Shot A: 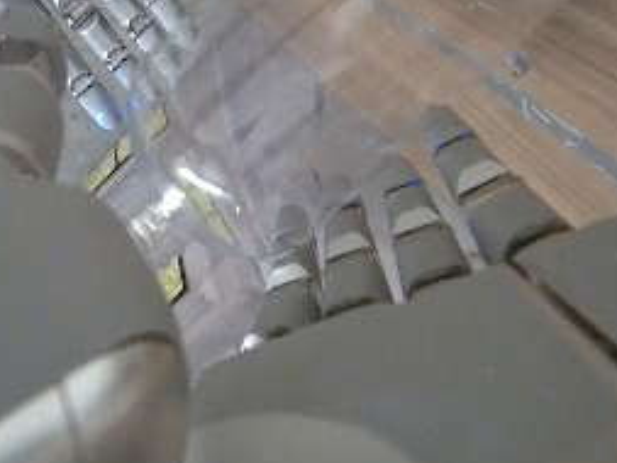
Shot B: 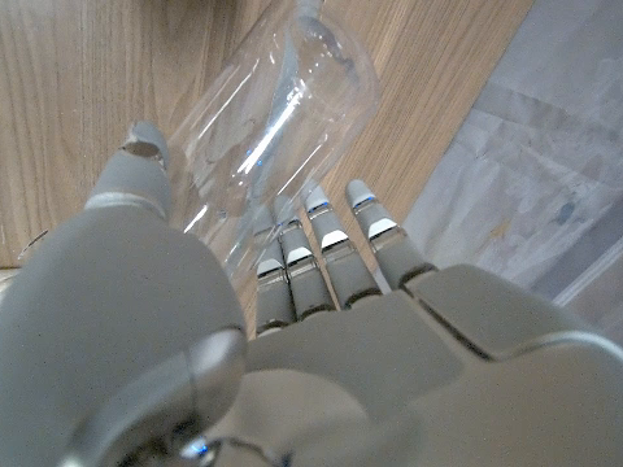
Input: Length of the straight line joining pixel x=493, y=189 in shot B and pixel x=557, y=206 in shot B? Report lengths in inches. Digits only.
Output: 2.5
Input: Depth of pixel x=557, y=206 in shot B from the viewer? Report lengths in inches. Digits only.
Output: 12.8
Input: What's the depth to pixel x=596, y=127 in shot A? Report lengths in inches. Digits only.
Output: 9.6
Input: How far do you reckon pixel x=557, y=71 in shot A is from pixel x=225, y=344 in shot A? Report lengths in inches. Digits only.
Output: 16.9
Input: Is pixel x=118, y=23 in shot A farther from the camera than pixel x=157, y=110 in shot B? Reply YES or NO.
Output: YES
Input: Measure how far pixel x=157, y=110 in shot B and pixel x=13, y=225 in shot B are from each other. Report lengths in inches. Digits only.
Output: 6.0
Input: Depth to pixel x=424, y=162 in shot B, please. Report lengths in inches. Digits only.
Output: 16.6
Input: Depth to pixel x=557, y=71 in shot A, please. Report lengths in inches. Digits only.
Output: 9.4
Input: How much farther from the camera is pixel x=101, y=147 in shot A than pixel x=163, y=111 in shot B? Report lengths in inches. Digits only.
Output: 26.3
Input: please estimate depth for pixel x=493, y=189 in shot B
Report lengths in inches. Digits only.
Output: 14.8
